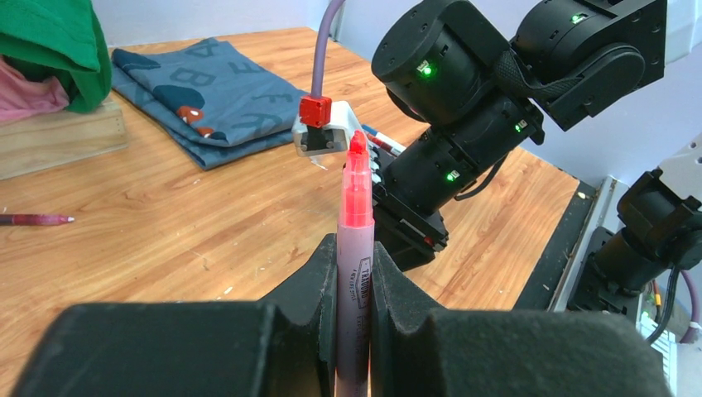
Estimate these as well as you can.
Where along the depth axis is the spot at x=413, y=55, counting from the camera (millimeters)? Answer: Around 205 mm
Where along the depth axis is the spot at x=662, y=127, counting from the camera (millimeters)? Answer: Around 612 mm
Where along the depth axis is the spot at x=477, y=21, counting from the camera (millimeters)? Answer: Around 206 mm
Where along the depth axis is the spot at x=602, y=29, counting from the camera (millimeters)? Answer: Around 203 mm
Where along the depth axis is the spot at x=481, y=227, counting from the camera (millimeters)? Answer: Around 476 mm
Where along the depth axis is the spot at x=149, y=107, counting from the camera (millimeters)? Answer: Around 467 mm
